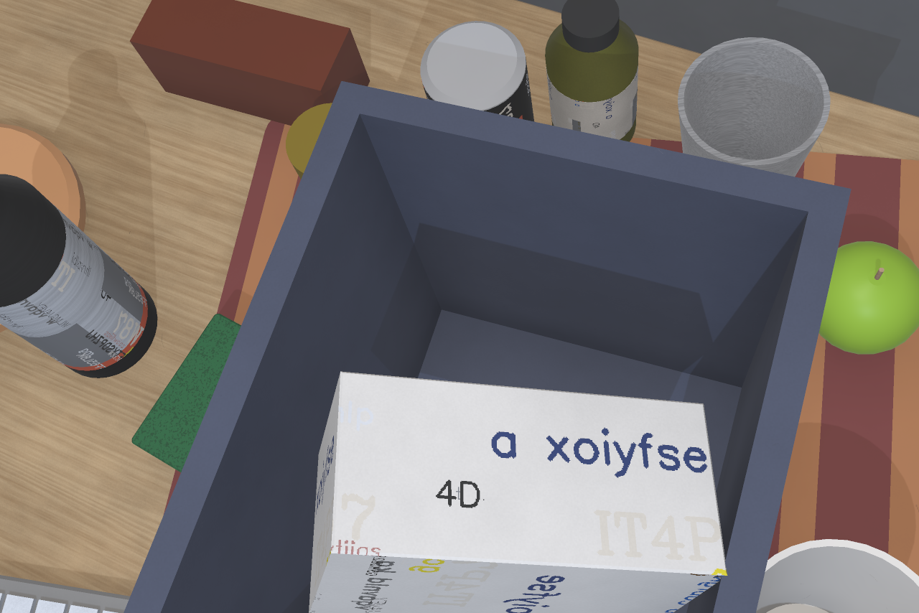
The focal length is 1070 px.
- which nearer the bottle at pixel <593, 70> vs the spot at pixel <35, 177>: the bottle at pixel <593, 70>
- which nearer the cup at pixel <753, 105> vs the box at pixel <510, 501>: the box
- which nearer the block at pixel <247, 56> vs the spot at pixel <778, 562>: the spot at pixel <778, 562>
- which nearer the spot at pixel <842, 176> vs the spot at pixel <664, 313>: the spot at pixel <664, 313>
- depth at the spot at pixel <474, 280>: 56 cm
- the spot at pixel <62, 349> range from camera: 59 cm
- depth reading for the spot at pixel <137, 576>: 59 cm
